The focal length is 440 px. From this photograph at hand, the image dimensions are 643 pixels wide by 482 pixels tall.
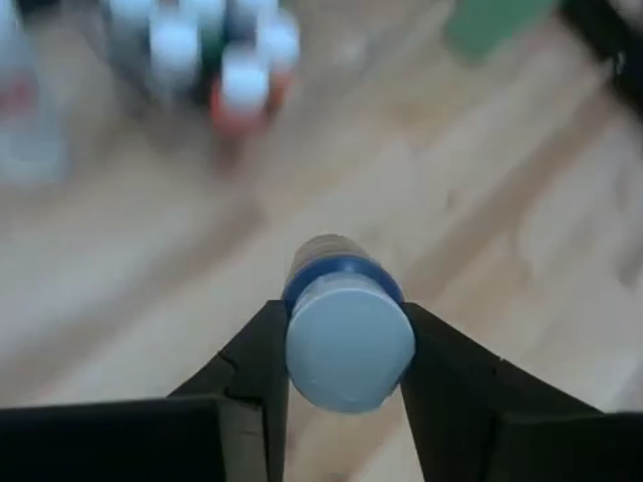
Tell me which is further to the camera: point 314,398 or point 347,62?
point 347,62

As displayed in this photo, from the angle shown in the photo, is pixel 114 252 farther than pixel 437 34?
No

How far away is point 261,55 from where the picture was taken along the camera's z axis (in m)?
0.251

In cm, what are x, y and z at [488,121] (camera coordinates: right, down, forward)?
(16.9, -12.1, 44.0)

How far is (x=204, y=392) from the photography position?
0.061 meters

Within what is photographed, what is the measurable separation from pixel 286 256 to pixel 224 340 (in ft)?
0.249

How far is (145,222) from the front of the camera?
29.9 centimetres

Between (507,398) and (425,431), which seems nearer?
(507,398)

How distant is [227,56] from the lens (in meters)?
0.239

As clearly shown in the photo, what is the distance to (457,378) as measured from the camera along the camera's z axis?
0.229ft

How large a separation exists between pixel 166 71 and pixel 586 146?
44.8cm

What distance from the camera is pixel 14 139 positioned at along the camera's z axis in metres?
0.238

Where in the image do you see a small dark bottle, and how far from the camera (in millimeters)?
(346,334), 86 millimeters

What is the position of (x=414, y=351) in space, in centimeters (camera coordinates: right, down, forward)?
(1.9, 2.2, 8.8)

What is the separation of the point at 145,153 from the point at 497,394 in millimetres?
306

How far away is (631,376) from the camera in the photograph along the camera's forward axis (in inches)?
15.98

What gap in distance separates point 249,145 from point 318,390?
282 millimetres

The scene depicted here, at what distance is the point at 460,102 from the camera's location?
0.434m
